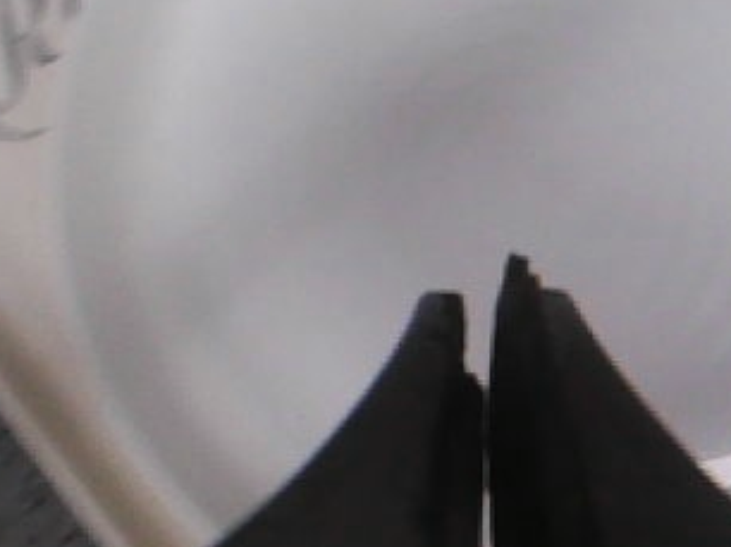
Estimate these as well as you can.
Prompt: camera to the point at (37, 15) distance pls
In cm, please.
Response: 25.5cm

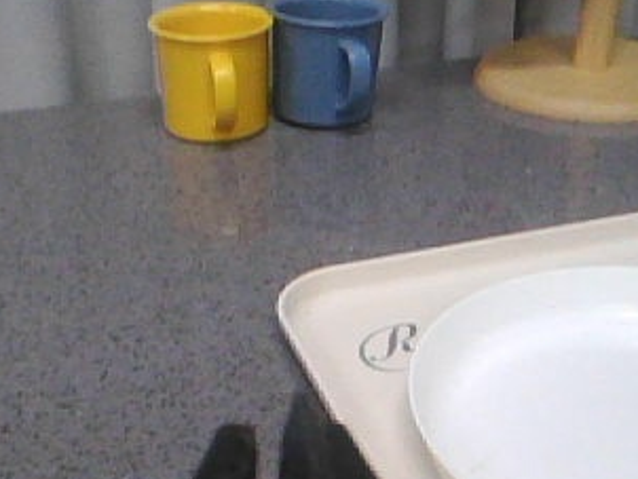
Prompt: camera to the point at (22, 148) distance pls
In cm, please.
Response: 62.8cm

